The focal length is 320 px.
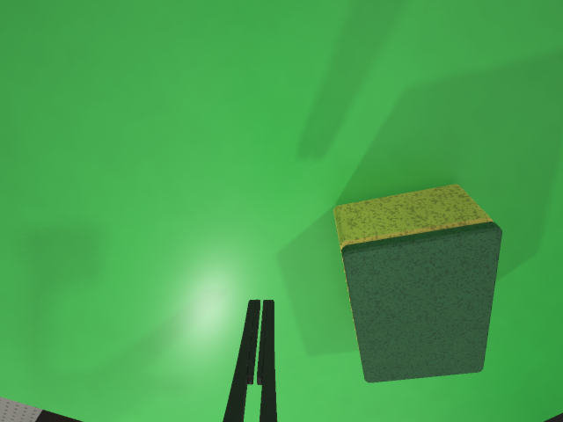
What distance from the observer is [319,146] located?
0.15 metres

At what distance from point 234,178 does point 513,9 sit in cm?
13.2

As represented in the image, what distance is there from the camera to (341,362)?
237 millimetres

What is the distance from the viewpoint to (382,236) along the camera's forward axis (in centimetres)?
13.7

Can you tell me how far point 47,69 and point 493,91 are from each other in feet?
0.62

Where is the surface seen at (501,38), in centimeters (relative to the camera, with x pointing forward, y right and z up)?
(12.5, 8.6, 6.8)

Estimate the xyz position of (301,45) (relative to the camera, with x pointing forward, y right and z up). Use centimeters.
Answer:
(12.9, 0.8, 6.7)

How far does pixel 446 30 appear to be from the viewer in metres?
0.12

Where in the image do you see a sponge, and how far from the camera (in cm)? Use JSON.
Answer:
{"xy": [420, 281], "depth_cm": 13.9}

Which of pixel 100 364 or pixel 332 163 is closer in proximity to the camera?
pixel 332 163

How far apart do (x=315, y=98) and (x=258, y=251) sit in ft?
0.29

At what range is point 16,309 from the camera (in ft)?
0.72

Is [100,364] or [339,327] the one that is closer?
[339,327]

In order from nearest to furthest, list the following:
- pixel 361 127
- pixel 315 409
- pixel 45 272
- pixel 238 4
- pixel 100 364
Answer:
pixel 238 4
pixel 361 127
pixel 45 272
pixel 100 364
pixel 315 409

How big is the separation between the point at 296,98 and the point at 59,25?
9.9 cm

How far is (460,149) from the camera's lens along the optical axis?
149mm

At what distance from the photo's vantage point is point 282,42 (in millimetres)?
129

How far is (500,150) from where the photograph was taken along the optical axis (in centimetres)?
14.9
